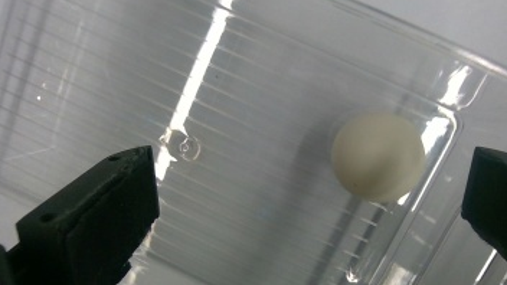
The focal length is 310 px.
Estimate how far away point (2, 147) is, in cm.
19.5
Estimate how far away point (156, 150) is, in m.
0.183
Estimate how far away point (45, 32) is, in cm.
18.0
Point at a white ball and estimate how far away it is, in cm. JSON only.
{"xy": [376, 156], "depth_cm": 16.0}
